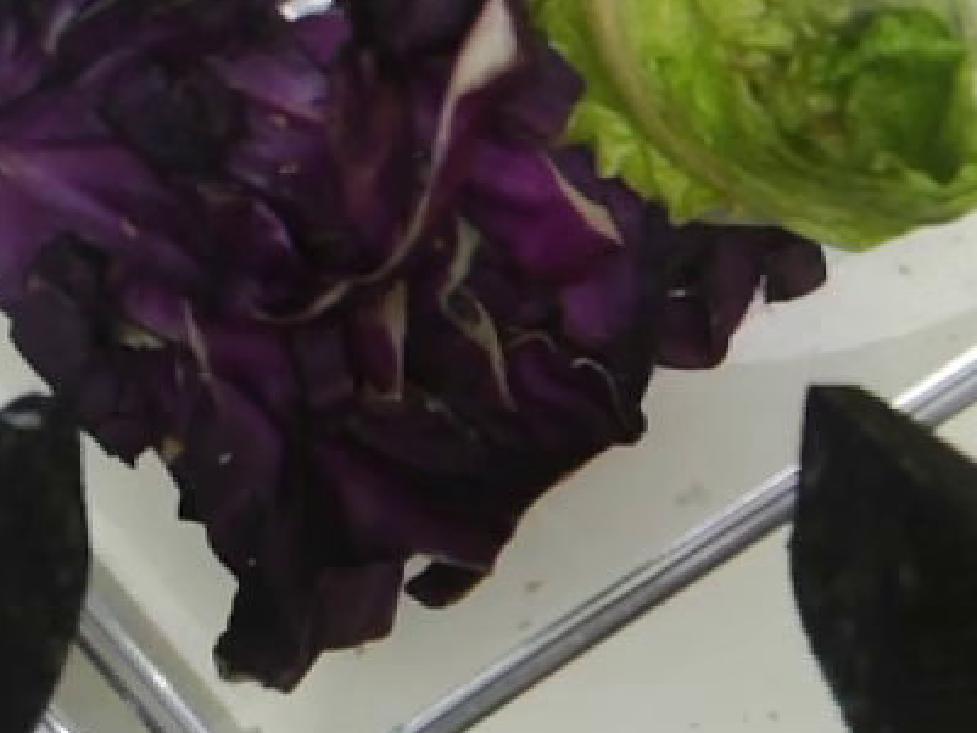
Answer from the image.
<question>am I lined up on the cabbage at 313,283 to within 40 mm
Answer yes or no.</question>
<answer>yes</answer>
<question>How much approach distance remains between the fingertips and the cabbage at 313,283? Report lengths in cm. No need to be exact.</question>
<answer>6</answer>
